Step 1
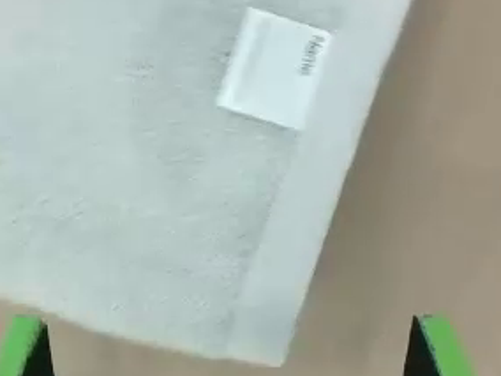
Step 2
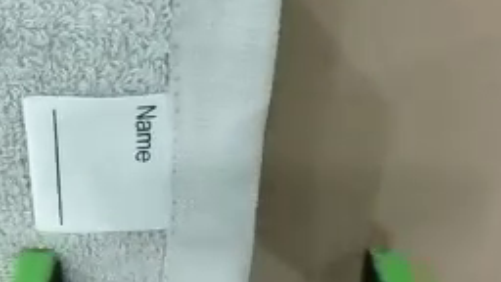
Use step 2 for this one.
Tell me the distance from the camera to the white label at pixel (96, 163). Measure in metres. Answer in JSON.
{"answer_m": 0.134}
